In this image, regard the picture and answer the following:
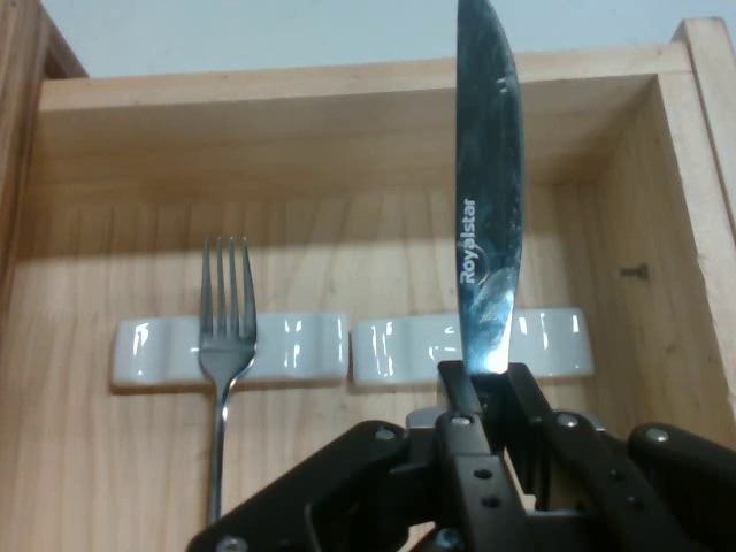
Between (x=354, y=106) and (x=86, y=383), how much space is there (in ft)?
0.629

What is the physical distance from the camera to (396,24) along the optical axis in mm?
439

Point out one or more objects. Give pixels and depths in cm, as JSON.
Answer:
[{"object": "fork", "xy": [227, 345], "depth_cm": 34.1}, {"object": "blade", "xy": [484, 206], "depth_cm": 17.5}]

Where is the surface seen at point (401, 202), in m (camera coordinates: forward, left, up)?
(0.381, -0.018, 0.040)

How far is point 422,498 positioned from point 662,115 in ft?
0.731

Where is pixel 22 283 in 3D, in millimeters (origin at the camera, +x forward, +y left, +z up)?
(373, 184, -4)

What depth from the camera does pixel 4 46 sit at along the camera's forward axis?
0.939 ft

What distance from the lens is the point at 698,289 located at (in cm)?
26.6

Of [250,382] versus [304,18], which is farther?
[304,18]

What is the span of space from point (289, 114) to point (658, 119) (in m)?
0.159

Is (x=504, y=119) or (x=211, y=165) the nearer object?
(x=504, y=119)

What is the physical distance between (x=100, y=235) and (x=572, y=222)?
25.5 cm

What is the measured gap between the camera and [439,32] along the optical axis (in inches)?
17.13

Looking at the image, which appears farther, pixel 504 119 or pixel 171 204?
pixel 171 204

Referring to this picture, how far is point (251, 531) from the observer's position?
10.1 cm

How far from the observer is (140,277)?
1.220 feet

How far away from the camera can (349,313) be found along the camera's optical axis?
359 mm

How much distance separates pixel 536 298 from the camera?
14.08 inches
